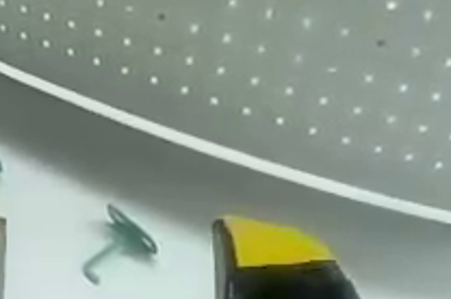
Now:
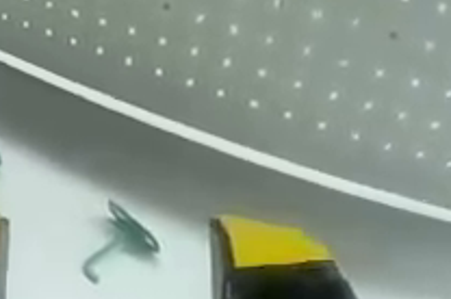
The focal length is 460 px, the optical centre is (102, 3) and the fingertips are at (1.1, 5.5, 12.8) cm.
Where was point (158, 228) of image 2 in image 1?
[156, 231]
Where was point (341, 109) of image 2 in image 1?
[331, 114]
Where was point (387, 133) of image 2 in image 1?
[376, 136]
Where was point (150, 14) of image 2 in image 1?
[145, 24]
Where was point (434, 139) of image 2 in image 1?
[423, 142]
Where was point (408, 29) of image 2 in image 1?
[396, 36]
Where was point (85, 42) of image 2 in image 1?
[82, 52]
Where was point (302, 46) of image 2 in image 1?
[294, 54]
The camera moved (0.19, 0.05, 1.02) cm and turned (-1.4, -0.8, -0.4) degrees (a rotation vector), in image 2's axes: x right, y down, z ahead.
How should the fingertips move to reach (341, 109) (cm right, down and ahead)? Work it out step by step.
Same point in image 1: (331, 114)
Lens distortion: too large to triangulate
Depth: about 27.1 cm
Right of the camera: about 15.9 cm
Down from the camera: about 7.1 cm
Offset = (right, down, depth) - fingertips = (15.9, 7.1, 27.1) - (1.1, 5.5, 12.8) = (14.8, 1.6, 14.3) cm
Would the fingertips close on that exact spot? no
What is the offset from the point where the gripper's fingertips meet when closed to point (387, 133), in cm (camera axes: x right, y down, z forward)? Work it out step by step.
Same point in image 1: (376, 136)
Lens distortion: too large to triangulate
Depth: about 25.7 cm
Right of the camera: about 19.1 cm
Down from the camera: about 8.7 cm
Offset = (right, down, depth) - fingertips = (19.1, 8.7, 25.7) - (1.1, 5.5, 12.8) = (18.0, 3.2, 12.9) cm
Would the fingertips close on that exact spot? no
